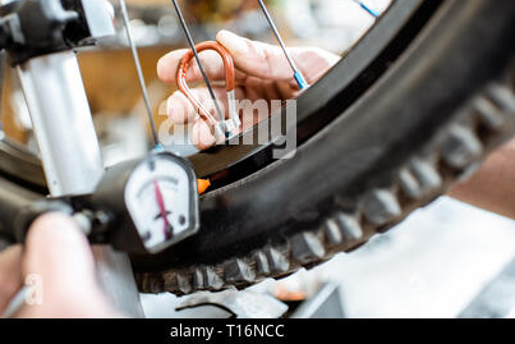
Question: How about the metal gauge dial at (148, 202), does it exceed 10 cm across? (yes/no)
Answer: no

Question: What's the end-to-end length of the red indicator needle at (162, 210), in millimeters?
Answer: 34 mm

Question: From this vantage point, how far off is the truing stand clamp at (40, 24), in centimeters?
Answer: 44.3 cm

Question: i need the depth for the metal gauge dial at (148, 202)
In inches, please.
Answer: 17.0 in

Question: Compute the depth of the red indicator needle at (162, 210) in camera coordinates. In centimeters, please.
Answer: 43.6 cm

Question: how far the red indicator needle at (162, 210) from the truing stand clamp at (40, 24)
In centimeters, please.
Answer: 12.7 cm

